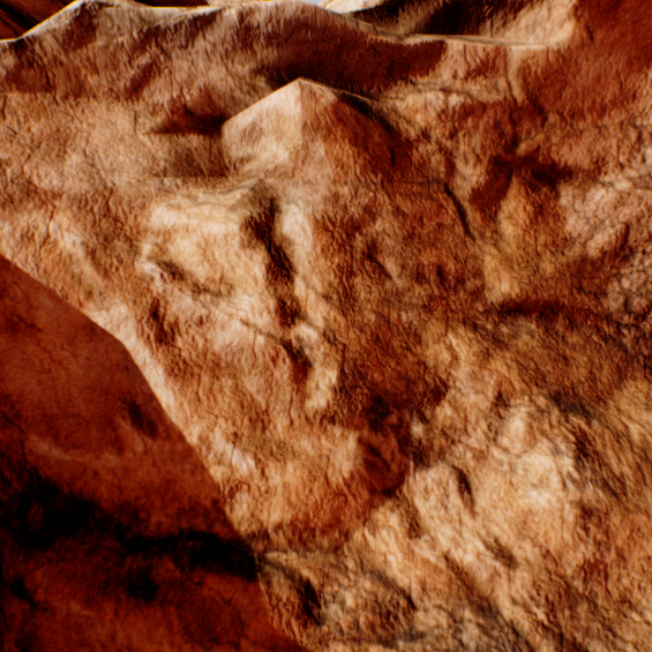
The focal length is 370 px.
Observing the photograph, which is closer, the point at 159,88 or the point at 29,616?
the point at 29,616

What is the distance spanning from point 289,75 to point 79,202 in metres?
2.86

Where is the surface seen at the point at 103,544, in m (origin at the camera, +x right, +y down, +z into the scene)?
(-2.13, 2.09, 3.59)

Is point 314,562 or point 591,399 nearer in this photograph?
point 314,562

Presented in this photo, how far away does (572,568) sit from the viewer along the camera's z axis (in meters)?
4.13

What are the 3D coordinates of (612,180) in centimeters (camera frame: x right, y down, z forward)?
(368, -187, 468)

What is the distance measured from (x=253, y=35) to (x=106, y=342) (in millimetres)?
3940

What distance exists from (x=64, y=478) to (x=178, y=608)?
171 centimetres

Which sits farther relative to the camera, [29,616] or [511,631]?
[511,631]

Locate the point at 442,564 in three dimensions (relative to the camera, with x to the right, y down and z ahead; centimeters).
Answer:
(129, 263, 408)

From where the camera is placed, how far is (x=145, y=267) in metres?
4.06

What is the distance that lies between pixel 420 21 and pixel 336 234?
124 inches

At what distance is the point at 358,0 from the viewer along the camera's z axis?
5.06 meters

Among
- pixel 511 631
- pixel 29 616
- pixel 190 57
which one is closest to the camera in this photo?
pixel 29 616

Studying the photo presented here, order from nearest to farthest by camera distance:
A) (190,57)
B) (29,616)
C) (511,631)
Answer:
(29,616)
(511,631)
(190,57)

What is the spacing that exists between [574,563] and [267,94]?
660cm

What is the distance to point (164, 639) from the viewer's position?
3319 millimetres

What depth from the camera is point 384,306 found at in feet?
14.1

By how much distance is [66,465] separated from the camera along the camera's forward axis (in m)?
3.78

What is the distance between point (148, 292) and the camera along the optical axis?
3998mm

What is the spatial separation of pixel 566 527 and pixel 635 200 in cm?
412

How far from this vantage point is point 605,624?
13.4 ft

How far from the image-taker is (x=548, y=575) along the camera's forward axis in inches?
161
